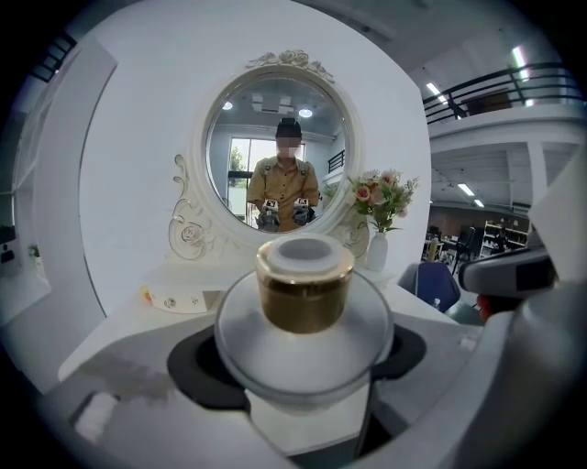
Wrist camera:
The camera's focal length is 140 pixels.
- foreground pick, the point at (214, 206) vs the point at (422, 230): the point at (214, 206)
- depth at the point at (408, 223): 56.5 cm
- the point at (245, 176) observed depth: 37.4 cm
